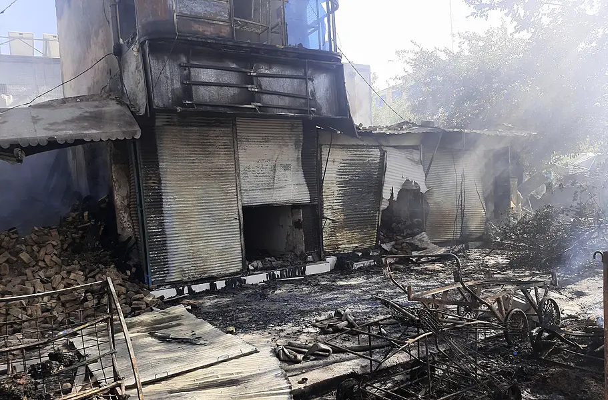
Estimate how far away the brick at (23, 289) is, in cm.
729.7
